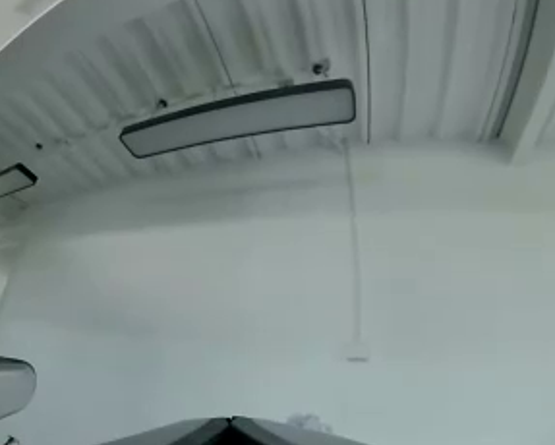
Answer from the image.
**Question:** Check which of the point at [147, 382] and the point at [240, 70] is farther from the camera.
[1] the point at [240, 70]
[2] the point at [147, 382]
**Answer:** [1]

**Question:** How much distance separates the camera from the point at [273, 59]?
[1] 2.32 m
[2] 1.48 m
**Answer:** [2]

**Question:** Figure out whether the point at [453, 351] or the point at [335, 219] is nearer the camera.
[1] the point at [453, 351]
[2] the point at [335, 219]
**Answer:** [1]

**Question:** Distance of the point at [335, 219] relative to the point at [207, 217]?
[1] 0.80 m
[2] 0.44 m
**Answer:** [1]

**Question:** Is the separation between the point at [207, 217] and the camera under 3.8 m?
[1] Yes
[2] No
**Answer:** [1]

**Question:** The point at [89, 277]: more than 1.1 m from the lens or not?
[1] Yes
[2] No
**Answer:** [1]

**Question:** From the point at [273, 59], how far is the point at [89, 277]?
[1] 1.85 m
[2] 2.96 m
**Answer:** [1]

